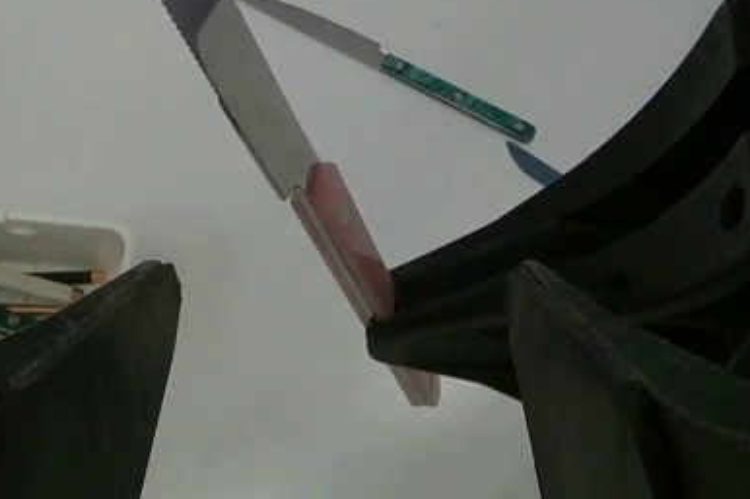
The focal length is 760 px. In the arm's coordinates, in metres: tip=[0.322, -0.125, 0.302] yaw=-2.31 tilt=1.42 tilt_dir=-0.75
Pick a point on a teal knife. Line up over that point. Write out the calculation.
Teal knife: at (292, 16)
Going straight down, the gripper lands at: (334, 492)
Offset right in the picture ~ -0.035 m
Offset up in the picture ~ 0.319 m
Picture right, in the arm's axes = (cos(yaw), sin(yaw)) = (cos(-2.31), sin(-2.31)) = (-0.674, -0.739)
Picture up, in the arm's axes = (-sin(yaw), cos(yaw)) = (0.739, -0.674)
Move = offset right * picture right + offset up * picture up = -0.035 * (-0.674, -0.739) + 0.319 * (0.739, -0.674) = (0.259, -0.189) m
New position = tip + move = (0.322, -0.125) + (0.259, -0.189) = (0.581, -0.314) m
Length of the move = sqrt(0.259**2 + (-0.189)**2) = 0.321 m
Already lined up (within 0.02 m)? 0.321 >= 0.02, so no
